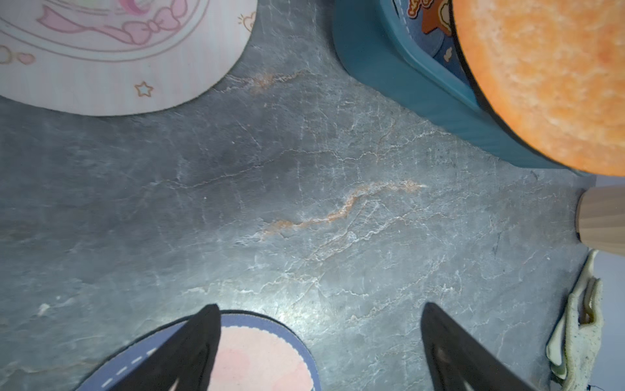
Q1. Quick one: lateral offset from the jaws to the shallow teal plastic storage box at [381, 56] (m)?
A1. right: 0.043 m

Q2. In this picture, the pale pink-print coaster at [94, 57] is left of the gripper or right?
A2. left

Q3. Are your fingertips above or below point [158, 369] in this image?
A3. above

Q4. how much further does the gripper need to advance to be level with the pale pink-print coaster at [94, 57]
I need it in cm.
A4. 7.8 cm

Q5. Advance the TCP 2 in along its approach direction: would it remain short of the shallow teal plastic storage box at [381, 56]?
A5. yes

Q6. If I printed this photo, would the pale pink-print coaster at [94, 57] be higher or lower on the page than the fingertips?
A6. higher

